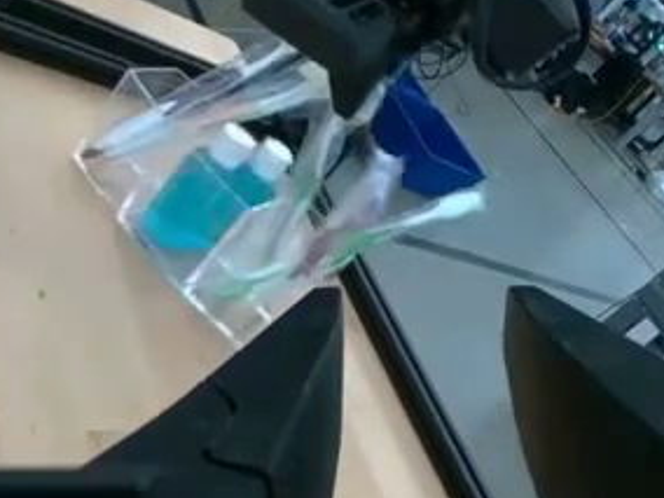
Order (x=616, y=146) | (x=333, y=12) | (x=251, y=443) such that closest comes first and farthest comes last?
(x=251, y=443) < (x=333, y=12) < (x=616, y=146)

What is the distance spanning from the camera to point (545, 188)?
15.390ft

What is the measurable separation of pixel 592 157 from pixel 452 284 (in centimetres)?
292.9

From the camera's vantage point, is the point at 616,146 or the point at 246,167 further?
the point at 616,146

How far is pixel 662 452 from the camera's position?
0.064 metres

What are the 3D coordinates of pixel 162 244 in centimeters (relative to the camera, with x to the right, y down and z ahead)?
(-11.2, -0.4, 50.8)

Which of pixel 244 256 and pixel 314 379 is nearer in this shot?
pixel 314 379

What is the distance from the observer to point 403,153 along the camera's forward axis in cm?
320.7

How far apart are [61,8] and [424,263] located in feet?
7.629

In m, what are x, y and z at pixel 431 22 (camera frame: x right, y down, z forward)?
(0.045, -0.102, 0.333)

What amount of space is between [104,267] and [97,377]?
0.268ft

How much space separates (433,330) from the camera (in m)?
2.530

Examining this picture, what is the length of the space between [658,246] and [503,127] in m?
1.271

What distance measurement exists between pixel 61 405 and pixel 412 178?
9.707ft

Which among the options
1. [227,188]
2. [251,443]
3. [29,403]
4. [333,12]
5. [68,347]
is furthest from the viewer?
[227,188]

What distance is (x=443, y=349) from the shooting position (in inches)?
97.49

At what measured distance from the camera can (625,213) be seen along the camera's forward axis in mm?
5007

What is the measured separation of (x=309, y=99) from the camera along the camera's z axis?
49.0 cm

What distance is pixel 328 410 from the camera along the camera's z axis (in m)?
0.088

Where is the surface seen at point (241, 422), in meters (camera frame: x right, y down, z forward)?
(-0.008, 0.015, 0.068)

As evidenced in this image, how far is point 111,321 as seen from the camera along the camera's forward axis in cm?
43.5

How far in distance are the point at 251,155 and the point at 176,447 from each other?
447mm

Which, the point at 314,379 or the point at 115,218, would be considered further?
the point at 115,218
